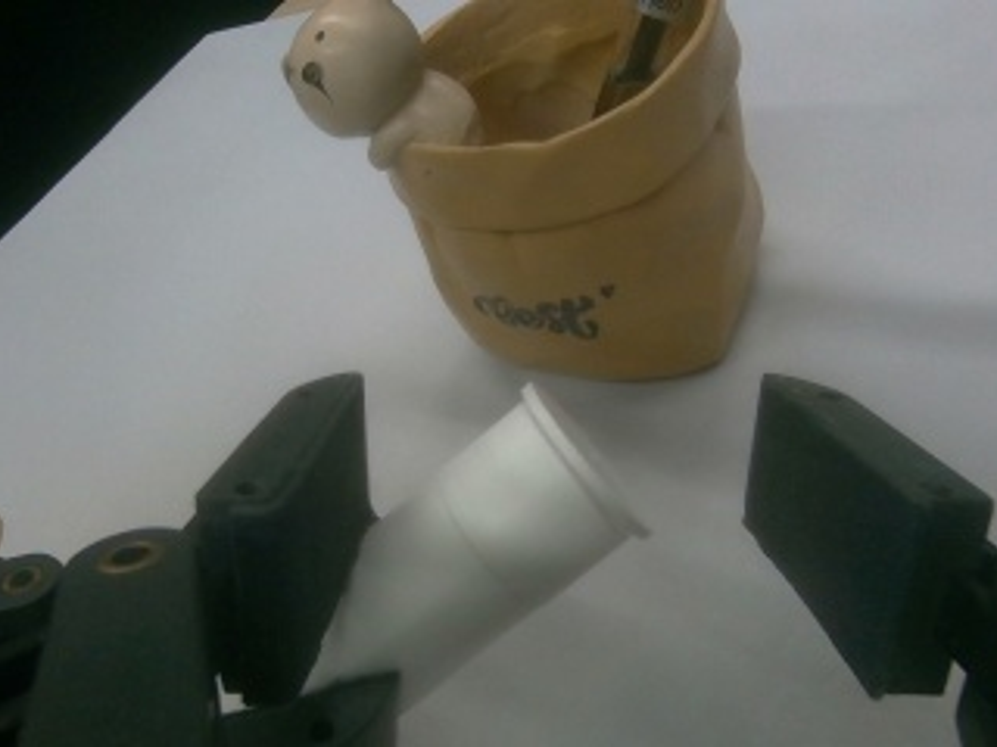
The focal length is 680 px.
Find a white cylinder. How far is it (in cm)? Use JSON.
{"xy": [475, 552], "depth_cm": 8.9}
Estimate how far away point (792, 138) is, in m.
0.205
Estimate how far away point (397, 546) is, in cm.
7.9
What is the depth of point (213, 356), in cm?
26.5
